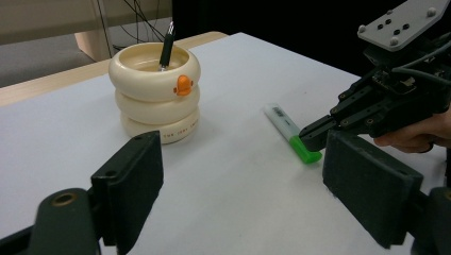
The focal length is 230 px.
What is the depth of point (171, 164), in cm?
27.0
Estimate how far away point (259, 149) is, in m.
0.301
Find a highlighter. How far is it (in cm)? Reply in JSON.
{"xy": [289, 132], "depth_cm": 30.8}
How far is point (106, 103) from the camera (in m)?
0.349
